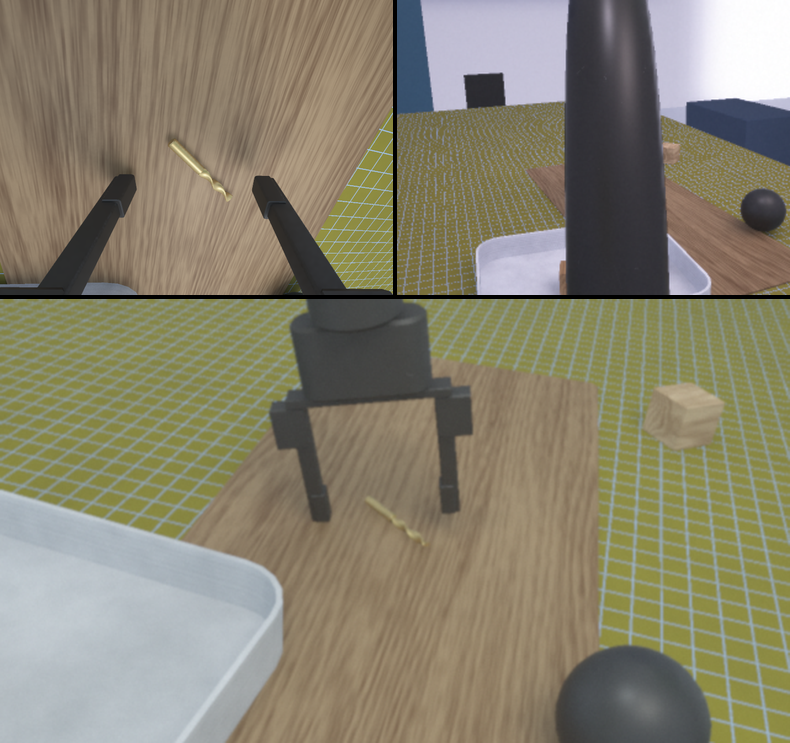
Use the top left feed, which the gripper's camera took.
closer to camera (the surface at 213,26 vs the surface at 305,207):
The surface at 213,26
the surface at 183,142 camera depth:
4 inches
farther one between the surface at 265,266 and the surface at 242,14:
The surface at 265,266
